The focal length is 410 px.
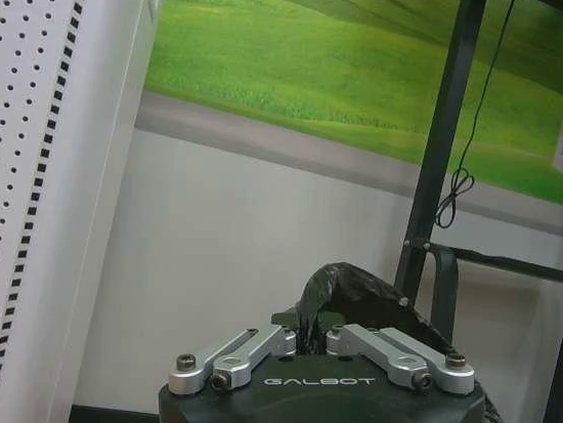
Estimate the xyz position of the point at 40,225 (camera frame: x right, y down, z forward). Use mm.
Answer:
(-231, 14, 387)

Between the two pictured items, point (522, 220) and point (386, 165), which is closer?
point (386, 165)

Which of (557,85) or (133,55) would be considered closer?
(133,55)

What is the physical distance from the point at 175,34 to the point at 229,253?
1.645 feet

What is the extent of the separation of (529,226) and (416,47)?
577 millimetres

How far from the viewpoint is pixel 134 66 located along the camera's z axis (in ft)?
1.829

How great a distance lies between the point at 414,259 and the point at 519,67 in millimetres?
631

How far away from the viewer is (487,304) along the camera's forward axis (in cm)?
107.5

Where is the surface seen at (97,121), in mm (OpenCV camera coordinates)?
(-196, -96, 436)

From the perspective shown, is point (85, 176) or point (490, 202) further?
point (490, 202)

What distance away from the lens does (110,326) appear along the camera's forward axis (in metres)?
0.893

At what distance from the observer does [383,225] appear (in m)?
1.012

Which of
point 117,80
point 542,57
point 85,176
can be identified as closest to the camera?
point 85,176

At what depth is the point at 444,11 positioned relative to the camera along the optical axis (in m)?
1.027

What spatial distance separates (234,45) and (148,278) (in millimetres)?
560

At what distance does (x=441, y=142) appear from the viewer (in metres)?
0.883

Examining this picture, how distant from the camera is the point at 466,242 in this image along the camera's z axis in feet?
3.474

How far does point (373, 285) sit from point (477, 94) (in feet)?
3.104

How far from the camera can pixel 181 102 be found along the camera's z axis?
2.979 ft

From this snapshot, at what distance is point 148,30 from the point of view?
0.597 meters

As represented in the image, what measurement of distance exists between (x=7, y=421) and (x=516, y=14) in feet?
4.365

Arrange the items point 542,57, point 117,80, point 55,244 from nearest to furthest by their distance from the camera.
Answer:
point 55,244, point 117,80, point 542,57

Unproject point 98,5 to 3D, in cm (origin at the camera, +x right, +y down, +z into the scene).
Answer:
(-17.5, -19.7, 39.5)
